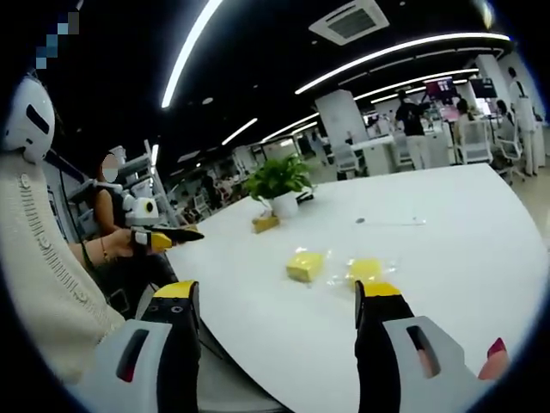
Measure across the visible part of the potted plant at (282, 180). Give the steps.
Actual size: about 28.2 cm
Edge pixels: (268, 201), (298, 159)
Size in pixels = sqrt((298 - 268)^2 + (201 - 159)^2) = 52 px
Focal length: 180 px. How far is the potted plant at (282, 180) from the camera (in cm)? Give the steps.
Distance = focal length * actual size / size in pixels = 180 * 28.2 / 52 = 97.6 cm
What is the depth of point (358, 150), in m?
3.196
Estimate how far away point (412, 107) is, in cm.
183.6
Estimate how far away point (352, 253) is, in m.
0.483
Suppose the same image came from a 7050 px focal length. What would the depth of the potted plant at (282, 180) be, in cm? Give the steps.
Distance = focal length * actual size / size in pixels = 7050 * 28.2 / 52 = 3823.3 cm
